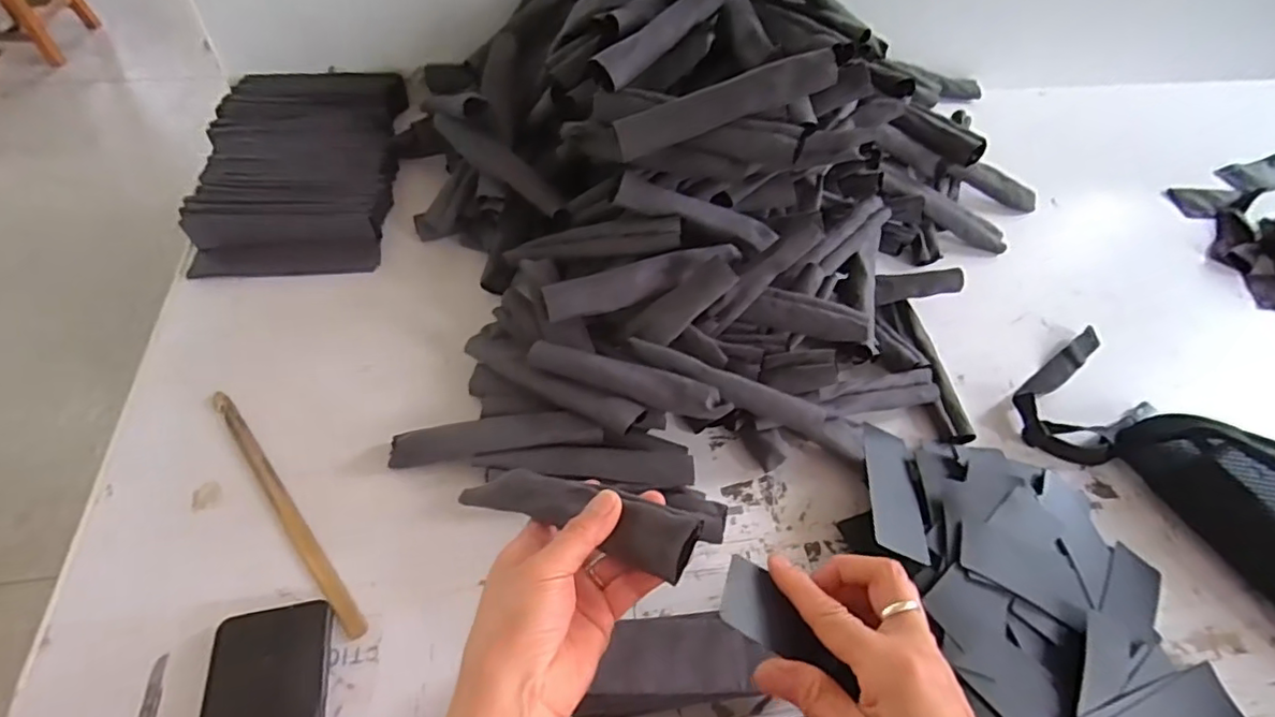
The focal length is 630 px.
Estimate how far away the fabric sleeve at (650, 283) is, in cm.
56.6
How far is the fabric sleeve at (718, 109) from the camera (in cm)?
52.9
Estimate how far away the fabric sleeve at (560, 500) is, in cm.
38.7
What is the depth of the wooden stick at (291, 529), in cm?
51.8
